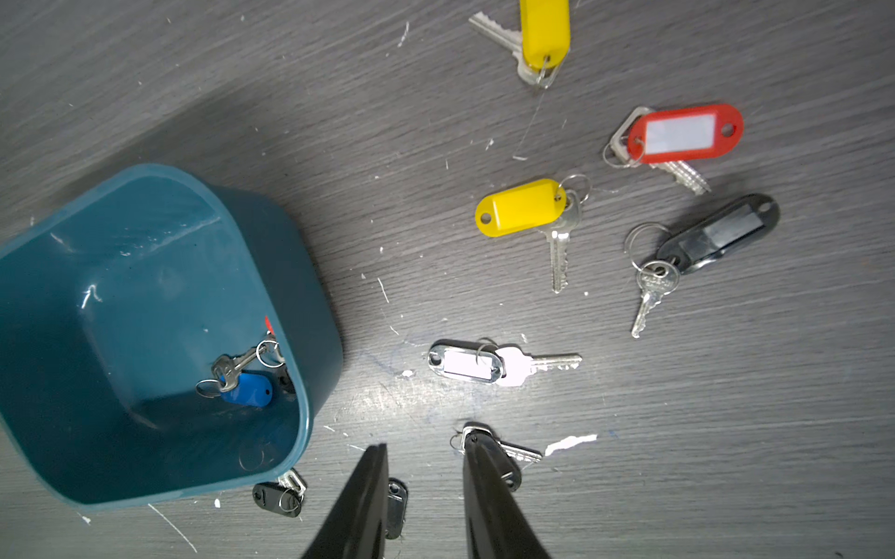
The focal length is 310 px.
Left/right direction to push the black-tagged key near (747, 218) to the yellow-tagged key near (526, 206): left.
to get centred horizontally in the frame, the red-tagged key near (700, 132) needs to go left.
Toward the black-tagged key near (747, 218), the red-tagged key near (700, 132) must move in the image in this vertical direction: down.
